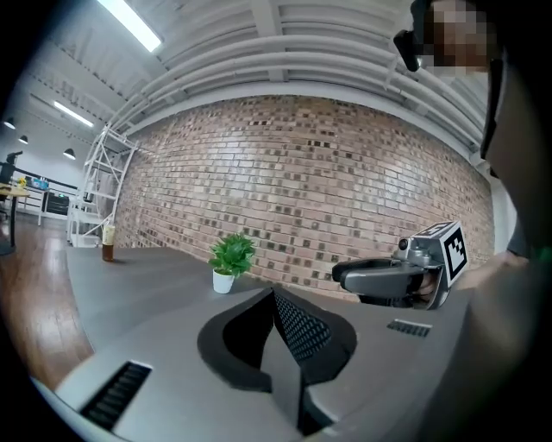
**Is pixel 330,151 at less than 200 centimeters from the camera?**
Yes

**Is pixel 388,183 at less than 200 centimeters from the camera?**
Yes

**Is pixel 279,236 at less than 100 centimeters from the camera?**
Yes

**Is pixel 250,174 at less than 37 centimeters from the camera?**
No

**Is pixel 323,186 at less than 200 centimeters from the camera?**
Yes

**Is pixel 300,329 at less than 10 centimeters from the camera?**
Yes

